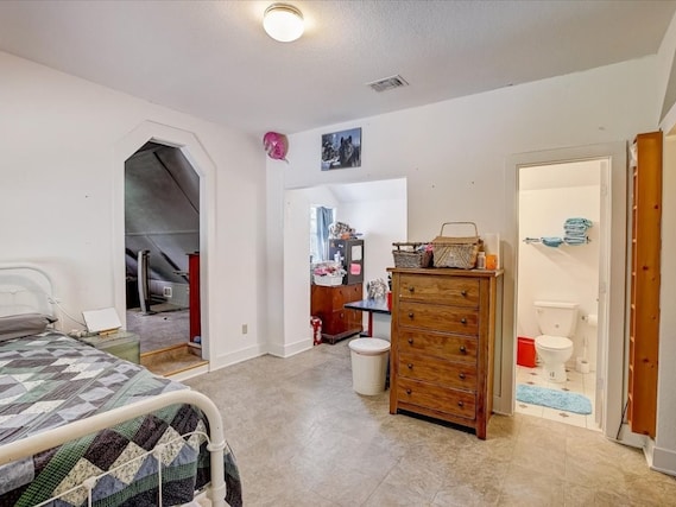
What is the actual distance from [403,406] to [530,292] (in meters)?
2.19

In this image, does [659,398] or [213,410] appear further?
[659,398]

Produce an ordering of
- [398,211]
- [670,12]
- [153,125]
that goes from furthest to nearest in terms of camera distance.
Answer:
[398,211] → [153,125] → [670,12]

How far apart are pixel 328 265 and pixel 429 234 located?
2131 millimetres

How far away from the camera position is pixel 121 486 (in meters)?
1.07

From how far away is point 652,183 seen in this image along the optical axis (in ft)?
6.65

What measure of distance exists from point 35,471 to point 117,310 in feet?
7.39

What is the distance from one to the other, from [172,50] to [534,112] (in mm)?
2594

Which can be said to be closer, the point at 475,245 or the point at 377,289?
the point at 475,245

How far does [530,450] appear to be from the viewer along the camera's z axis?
7.32 feet

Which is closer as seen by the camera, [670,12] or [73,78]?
[670,12]

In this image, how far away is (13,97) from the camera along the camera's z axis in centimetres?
240

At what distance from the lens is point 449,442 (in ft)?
7.61

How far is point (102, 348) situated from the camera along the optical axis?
7.95 ft

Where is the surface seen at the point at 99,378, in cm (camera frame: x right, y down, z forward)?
(-106, 56, 156)

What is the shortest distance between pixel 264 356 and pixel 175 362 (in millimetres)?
947

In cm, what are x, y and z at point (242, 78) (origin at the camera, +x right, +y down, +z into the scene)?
(-72, -133, 265)

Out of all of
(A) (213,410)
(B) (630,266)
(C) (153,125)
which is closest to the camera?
(A) (213,410)

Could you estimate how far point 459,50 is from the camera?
2.22 metres

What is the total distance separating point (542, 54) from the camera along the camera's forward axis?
2.24 m

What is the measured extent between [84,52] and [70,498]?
258cm

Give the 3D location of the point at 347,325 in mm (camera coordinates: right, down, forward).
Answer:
(137, 1036, 4951)

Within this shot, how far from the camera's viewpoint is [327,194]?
5.27 meters
